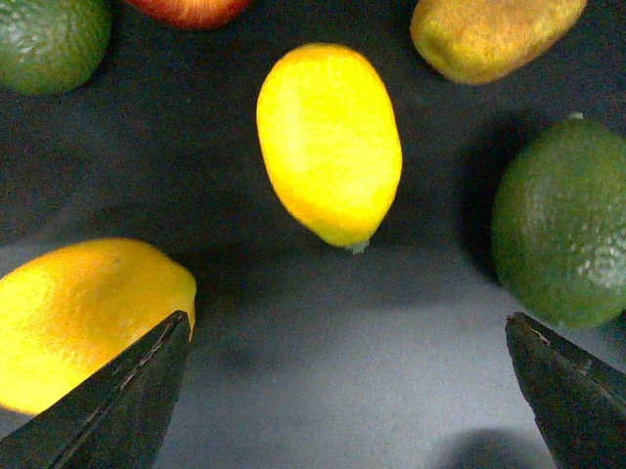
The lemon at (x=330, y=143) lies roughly 6.3 cm from the fingertips.
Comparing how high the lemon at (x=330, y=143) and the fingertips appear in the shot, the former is higher.
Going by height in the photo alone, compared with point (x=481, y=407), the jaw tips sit higher.
